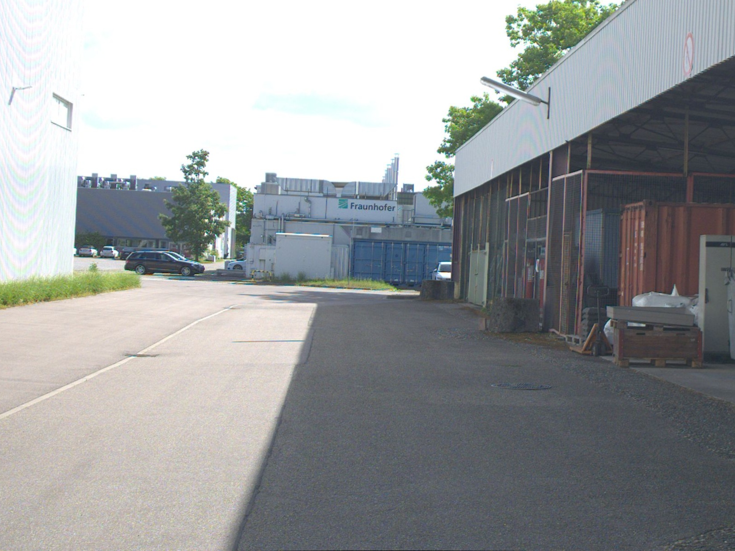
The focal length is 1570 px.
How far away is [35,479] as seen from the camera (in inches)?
423

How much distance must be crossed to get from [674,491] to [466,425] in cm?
407

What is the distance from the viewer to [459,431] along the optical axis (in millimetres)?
13950

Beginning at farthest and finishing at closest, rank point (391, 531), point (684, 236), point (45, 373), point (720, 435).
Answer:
point (684, 236), point (45, 373), point (720, 435), point (391, 531)

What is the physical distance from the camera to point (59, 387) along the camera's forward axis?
1787 cm

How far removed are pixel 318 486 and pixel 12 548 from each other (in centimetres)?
273

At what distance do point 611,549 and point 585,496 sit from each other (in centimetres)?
184

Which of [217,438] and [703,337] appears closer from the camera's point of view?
[217,438]

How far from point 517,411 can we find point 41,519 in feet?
25.0

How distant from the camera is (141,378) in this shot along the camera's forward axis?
64.0 ft

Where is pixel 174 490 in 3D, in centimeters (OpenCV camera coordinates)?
(-126, 140, 1029)

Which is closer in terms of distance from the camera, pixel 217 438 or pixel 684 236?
pixel 217 438

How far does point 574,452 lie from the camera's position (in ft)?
41.6

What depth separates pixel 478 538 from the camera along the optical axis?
8741mm

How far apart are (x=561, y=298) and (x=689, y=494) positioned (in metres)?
22.7

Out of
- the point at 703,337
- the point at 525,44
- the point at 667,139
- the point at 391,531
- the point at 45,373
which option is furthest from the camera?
the point at 525,44

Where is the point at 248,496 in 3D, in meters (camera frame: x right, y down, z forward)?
(-0.76, 1.41, 10.09)

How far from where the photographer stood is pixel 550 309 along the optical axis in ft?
108

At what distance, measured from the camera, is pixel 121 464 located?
37.6ft

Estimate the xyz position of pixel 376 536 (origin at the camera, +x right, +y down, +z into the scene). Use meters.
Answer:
(0.05, 1.44, 8.74)

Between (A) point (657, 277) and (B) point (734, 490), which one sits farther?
(A) point (657, 277)

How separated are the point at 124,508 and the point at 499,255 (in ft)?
134

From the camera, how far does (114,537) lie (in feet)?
28.0
